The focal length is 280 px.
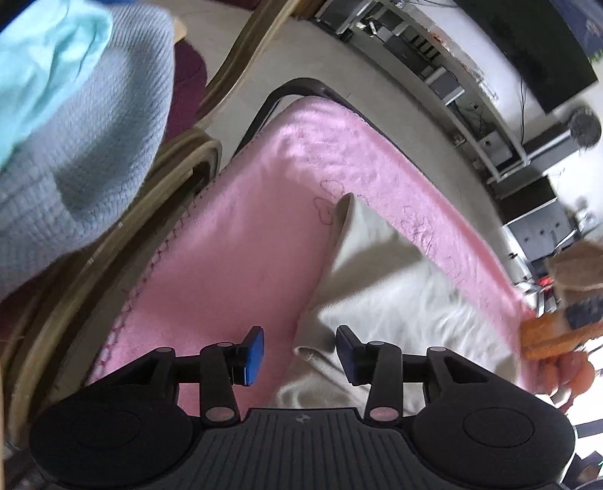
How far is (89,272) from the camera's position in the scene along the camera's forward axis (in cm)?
11.4

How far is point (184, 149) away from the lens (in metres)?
0.171

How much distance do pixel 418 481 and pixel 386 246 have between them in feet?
0.669

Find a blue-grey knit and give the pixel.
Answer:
(94, 150)

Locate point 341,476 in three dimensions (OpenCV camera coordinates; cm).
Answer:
(0.7, 3.9, 4.2)

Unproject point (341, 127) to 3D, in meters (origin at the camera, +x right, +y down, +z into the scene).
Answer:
(0.041, -0.156, 0.289)

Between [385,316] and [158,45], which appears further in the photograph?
[385,316]

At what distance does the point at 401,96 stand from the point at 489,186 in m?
1.025

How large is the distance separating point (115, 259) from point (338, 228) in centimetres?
16.3

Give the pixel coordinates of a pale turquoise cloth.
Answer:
(45, 75)

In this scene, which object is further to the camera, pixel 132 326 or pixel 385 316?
pixel 385 316

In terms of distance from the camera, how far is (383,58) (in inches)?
60.44

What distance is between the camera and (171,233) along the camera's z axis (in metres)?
0.154

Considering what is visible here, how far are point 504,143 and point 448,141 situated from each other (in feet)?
1.545

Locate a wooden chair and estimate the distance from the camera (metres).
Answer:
(124, 234), 0.135 metres

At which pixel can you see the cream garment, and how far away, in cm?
[392,301], 21.2 cm

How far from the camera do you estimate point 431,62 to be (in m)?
1.435

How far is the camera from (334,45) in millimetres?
1400

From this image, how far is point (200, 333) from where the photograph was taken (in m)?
0.144

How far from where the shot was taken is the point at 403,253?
0.761 ft

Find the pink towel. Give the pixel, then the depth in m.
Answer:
(241, 245), 0.177 m

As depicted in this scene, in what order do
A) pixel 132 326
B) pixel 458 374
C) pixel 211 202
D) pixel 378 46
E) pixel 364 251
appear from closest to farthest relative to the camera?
pixel 458 374, pixel 132 326, pixel 211 202, pixel 364 251, pixel 378 46
